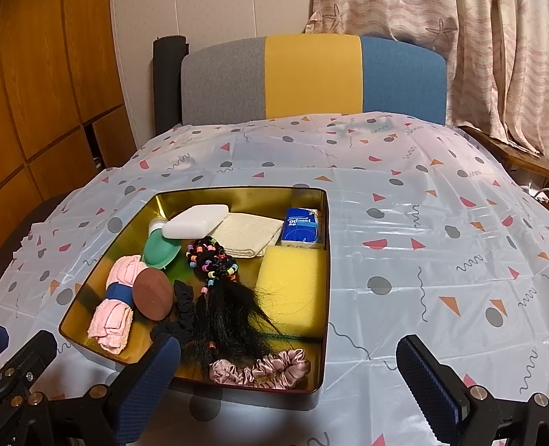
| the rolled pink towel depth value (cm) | 23.1 |
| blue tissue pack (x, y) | x=301, y=227 |
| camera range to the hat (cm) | not in the image |
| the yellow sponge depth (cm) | 24.5 |
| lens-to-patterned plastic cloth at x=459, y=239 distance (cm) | 34.9 |
